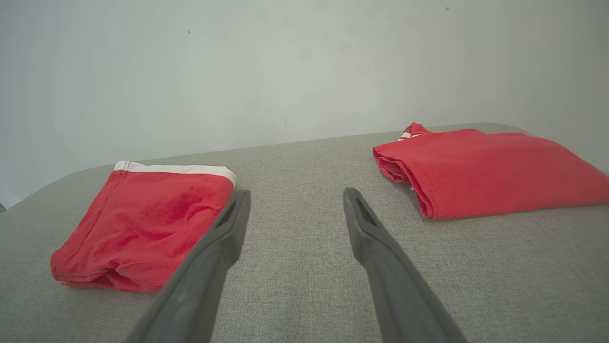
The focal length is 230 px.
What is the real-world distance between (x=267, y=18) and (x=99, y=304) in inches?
23.16

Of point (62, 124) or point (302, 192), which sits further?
point (62, 124)

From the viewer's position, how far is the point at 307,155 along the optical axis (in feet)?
1.309

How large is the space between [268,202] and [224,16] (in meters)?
0.488

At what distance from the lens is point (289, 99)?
599 mm

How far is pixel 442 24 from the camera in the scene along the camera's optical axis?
0.488 meters

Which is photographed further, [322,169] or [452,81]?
[452,81]

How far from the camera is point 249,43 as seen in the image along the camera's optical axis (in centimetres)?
54.2

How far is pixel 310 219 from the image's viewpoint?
10.13 inches

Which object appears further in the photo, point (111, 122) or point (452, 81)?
point (111, 122)

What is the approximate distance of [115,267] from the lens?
194mm

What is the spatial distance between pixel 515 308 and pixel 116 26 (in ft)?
2.853

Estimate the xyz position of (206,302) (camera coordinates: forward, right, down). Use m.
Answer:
(0.065, -0.028, 0.032)

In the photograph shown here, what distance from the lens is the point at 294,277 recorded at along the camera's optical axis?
204mm

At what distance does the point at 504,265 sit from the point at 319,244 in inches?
6.12

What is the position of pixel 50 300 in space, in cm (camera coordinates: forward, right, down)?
(22.1, -25.8, 11.3)

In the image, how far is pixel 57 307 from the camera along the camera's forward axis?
0.214m

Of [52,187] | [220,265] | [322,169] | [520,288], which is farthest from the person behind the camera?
[52,187]

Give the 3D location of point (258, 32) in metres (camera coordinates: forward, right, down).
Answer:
(0.529, -0.106, -0.361)

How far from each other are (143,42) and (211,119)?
235 millimetres

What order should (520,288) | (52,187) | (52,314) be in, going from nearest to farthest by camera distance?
(520,288), (52,314), (52,187)

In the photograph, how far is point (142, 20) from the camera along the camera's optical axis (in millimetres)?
535

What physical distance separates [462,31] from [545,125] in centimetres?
33.1
